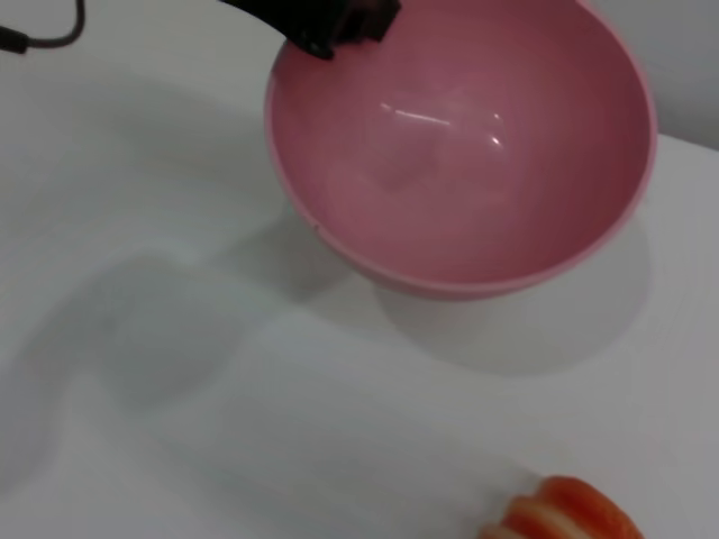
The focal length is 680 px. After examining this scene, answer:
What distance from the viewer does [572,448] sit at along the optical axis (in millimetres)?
293

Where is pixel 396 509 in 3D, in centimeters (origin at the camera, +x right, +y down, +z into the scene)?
(1.2, 9.7, 27.9)

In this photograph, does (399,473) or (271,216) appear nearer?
(399,473)

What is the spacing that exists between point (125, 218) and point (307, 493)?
198 millimetres

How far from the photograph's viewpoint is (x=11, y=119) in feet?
1.483

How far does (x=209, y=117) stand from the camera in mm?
448

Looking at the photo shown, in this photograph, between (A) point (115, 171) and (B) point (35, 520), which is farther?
(A) point (115, 171)

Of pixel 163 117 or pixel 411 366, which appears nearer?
pixel 411 366

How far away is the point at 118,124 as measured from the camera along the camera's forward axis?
17.55 inches

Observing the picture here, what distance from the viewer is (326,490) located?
0.285 metres

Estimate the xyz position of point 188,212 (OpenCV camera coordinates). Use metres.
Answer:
(-0.103, -0.034, 0.392)

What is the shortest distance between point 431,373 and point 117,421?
14.4 cm

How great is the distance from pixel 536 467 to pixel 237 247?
19.2 cm

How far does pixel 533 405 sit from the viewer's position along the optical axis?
0.306 meters

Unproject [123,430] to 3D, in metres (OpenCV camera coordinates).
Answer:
(-0.109, 0.071, 0.306)

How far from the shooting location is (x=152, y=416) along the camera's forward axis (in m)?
0.310

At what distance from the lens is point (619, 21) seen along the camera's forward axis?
41.8 cm

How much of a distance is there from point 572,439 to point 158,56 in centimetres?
38.6

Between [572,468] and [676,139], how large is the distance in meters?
0.234

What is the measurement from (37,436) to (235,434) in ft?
0.288

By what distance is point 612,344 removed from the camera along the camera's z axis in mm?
326
